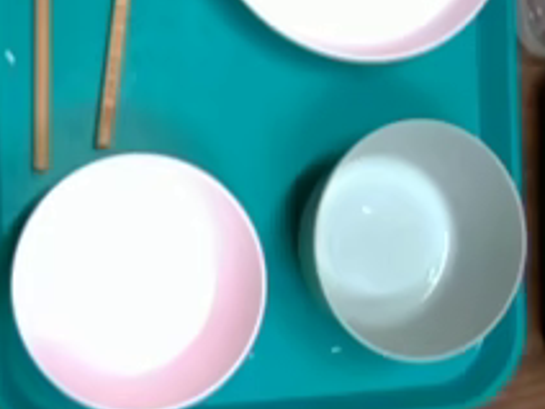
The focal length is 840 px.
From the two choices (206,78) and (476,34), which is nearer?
(206,78)

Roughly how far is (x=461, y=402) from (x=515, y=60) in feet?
0.64

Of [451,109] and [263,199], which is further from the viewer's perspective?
[451,109]

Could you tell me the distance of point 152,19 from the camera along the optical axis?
1.427 feet

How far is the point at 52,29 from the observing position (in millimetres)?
414

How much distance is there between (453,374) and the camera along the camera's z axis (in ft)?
1.61

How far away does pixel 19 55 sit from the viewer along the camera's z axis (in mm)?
407

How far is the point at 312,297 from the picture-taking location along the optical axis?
0.46 m

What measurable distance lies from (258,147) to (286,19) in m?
0.07

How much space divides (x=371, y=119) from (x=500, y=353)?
15.0 centimetres

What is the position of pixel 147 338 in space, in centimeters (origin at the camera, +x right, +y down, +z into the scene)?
(-6.2, 6.6, 40.4)

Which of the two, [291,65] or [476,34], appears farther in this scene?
[476,34]

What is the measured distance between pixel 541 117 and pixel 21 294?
1.055ft

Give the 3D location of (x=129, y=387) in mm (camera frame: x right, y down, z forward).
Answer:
(-68, 86, 385)

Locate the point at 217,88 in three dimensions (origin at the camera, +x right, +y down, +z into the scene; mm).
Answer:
(-31, -60, 446)

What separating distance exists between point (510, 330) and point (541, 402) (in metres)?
0.06

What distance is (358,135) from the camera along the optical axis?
47.6 cm

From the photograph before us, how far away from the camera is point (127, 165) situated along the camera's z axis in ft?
1.24

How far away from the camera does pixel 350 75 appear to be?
47.7cm

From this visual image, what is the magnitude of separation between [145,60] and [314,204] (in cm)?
11.3

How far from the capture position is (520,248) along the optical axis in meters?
0.46
